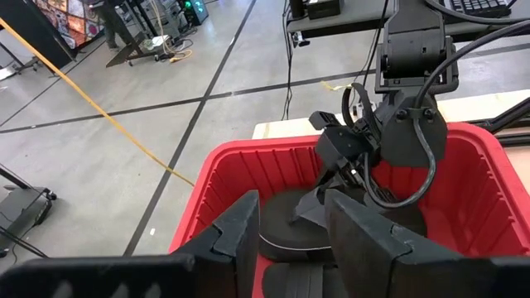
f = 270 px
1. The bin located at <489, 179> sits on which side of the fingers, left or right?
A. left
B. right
B
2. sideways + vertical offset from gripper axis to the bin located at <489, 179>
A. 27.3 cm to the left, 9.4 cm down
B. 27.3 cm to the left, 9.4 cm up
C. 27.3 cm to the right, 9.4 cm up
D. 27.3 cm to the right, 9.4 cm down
D
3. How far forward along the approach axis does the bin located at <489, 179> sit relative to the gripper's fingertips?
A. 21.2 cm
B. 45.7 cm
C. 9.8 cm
A
